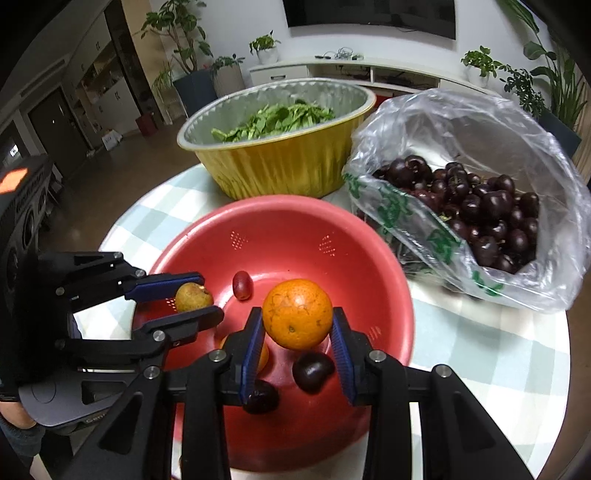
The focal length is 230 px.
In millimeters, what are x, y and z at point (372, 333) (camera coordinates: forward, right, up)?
(135, 50, -51)

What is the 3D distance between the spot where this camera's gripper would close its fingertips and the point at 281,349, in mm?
57

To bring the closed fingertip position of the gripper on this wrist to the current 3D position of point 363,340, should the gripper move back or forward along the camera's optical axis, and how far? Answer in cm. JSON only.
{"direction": "back", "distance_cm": 3.5}

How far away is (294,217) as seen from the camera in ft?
0.60

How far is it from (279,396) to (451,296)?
0.17 m

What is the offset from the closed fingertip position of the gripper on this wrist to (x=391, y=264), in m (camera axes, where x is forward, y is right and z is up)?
(0.004, 0.059, 0.031)

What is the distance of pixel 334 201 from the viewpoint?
25.3 centimetres

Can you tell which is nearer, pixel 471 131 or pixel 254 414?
pixel 254 414

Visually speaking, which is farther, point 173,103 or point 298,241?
point 173,103

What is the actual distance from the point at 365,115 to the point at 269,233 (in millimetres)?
148

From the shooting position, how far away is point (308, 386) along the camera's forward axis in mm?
134

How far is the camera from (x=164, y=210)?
0.30 m

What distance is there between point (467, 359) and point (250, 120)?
419 mm

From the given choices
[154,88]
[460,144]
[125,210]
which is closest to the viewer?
[460,144]

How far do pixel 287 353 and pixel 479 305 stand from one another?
183mm

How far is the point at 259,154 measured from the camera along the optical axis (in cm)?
18.3

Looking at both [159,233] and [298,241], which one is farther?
[159,233]

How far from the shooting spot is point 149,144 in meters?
1.92

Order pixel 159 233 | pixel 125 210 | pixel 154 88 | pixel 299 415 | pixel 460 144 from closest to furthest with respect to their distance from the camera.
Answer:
pixel 299 415 → pixel 460 144 → pixel 159 233 → pixel 125 210 → pixel 154 88

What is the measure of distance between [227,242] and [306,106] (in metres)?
0.23

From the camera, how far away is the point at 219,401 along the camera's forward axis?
62 millimetres

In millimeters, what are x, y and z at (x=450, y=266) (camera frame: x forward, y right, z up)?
(133, 110, -8)

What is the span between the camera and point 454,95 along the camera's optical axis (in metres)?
0.14

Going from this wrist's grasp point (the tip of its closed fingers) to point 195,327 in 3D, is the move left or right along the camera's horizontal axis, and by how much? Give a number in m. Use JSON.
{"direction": "left", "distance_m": 0.062}

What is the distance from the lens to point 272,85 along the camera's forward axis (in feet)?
0.99

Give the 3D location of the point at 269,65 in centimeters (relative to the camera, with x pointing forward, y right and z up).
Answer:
(136.9, -21.6, 158.2)

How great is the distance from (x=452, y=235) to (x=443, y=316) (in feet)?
0.25
